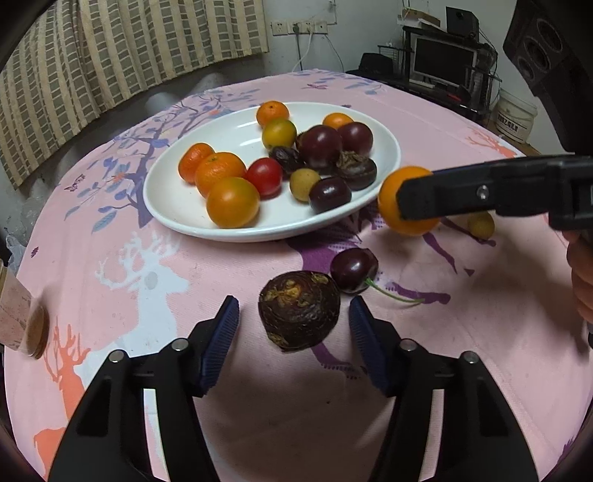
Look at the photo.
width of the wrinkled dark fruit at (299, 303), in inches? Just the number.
1.6
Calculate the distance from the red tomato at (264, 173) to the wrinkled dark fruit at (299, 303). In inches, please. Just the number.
4.2
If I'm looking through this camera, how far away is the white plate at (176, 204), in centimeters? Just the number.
19.0
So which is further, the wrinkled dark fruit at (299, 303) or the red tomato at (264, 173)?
red tomato
